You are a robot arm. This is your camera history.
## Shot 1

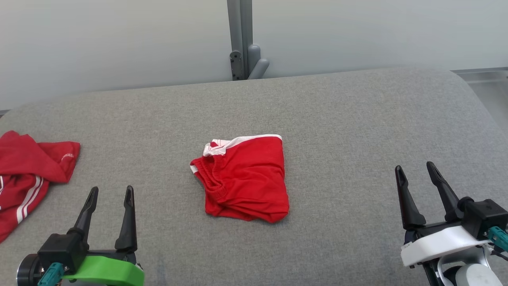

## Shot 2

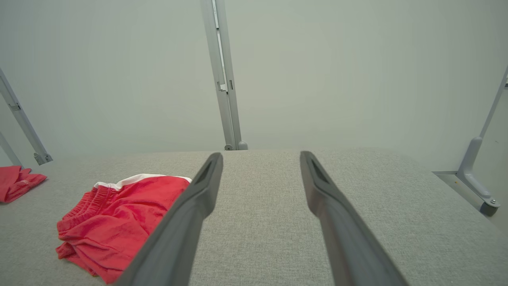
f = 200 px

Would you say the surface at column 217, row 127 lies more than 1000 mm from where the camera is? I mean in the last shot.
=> no
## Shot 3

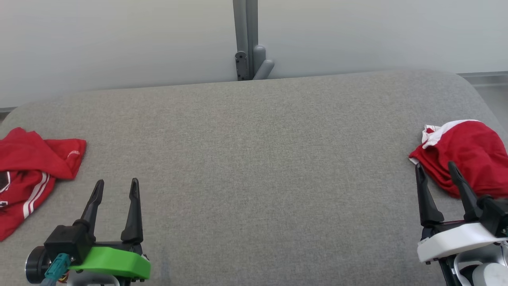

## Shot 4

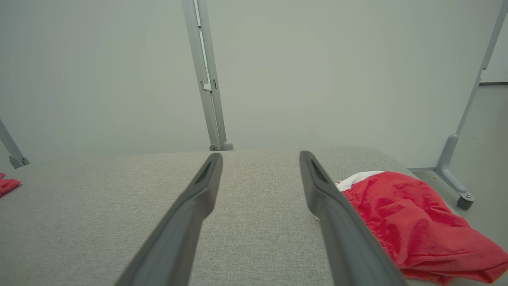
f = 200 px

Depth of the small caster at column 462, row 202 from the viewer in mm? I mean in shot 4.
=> approximately 712 mm
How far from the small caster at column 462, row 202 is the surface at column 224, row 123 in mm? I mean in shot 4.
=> approximately 977 mm
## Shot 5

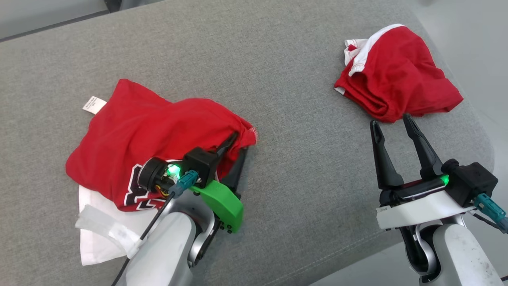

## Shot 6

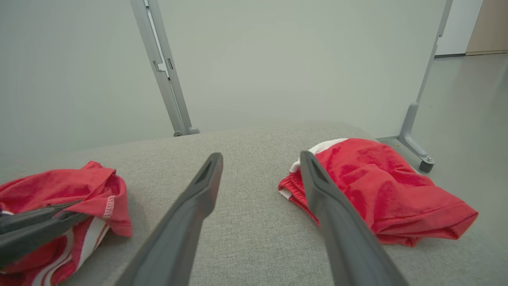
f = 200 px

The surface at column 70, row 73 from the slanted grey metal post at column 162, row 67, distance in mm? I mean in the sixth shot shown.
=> approximately 307 mm
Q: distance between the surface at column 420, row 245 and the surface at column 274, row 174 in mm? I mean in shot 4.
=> approximately 241 mm
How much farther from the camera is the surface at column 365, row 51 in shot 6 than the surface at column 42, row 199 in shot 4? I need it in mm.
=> 321 mm
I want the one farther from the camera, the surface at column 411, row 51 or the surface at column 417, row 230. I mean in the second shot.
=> the surface at column 411, row 51
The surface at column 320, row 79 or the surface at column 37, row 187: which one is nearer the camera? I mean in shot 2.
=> the surface at column 37, row 187
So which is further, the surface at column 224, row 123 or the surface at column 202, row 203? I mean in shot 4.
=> the surface at column 224, row 123
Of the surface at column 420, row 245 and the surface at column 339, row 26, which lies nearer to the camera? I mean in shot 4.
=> the surface at column 420, row 245
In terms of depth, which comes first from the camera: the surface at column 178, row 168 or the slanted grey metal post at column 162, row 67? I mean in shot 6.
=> the surface at column 178, row 168
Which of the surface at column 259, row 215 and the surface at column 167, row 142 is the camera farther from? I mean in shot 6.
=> the surface at column 167, row 142
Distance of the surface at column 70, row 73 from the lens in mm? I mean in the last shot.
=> approximately 636 mm
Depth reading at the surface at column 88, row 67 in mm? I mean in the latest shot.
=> approximately 634 mm
